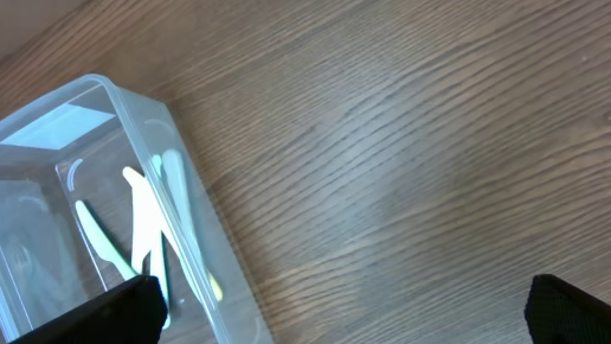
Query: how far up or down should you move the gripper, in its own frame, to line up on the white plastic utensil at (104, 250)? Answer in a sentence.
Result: The up/down move of the end effector in its own frame that lines it up with the white plastic utensil at (104, 250) is 20.8 centimetres down.
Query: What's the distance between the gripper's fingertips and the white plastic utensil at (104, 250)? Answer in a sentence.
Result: The gap between the jaw tips and the white plastic utensil at (104, 250) is about 43.0 centimetres.
